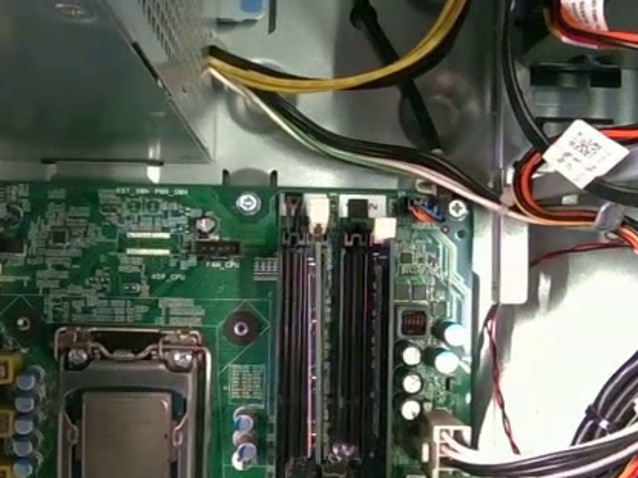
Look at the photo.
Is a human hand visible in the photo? No, there is no human hand visible in the photo.
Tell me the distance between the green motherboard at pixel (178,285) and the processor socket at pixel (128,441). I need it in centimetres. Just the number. 5.5
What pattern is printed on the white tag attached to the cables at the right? A square, QR-style code
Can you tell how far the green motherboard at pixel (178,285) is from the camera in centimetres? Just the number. 20.8
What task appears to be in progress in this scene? The interior of a desktop computer appears to be undergoing inspection, assembly or disassembly.
